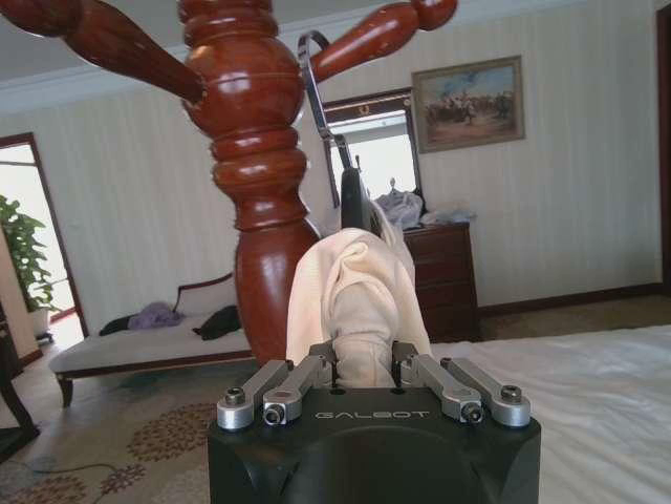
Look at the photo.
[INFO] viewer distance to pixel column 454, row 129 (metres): 3.17
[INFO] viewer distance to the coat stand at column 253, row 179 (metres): 0.29
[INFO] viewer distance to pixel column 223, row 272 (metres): 3.49
